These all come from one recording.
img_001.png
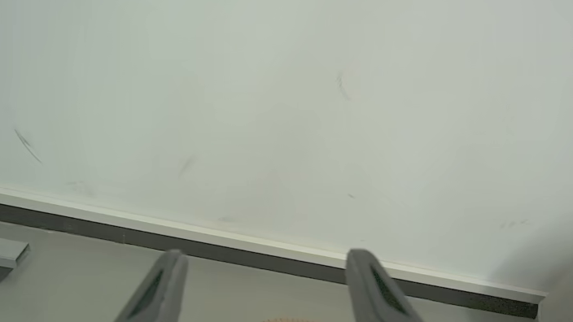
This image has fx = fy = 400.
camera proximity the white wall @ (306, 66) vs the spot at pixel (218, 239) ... the white wall @ (306, 66)
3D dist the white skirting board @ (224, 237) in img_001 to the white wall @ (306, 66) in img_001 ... 0.328 m
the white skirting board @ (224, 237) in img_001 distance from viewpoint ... 0.711 m
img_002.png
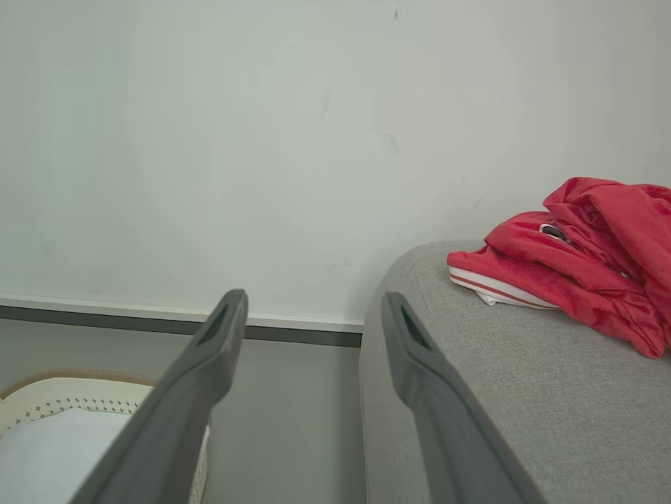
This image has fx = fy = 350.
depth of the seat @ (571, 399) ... 0.236 m
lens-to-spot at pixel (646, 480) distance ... 0.185 m
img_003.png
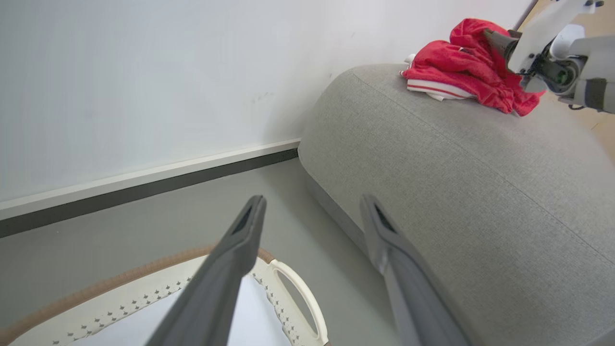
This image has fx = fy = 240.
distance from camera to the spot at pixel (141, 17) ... 0.298 m
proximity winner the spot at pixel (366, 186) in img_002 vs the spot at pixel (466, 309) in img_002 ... the spot at pixel (466, 309) in img_002
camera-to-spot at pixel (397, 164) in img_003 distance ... 0.365 m
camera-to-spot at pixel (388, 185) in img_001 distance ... 0.672 m
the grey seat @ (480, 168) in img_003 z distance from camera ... 0.307 m
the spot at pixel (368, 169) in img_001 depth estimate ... 0.657 m
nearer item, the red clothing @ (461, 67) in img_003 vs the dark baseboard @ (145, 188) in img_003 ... the red clothing
